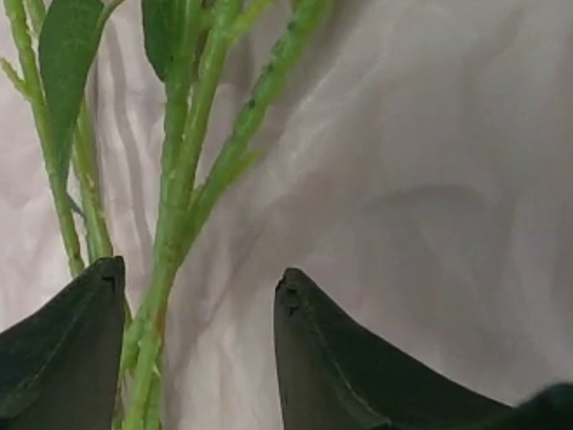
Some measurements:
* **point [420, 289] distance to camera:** 16 cm
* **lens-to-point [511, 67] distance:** 15 cm
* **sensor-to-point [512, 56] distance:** 15 cm
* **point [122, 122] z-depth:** 20 cm
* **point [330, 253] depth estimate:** 17 cm
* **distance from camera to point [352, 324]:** 11 cm
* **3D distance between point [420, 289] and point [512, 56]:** 5 cm
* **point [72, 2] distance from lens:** 13 cm
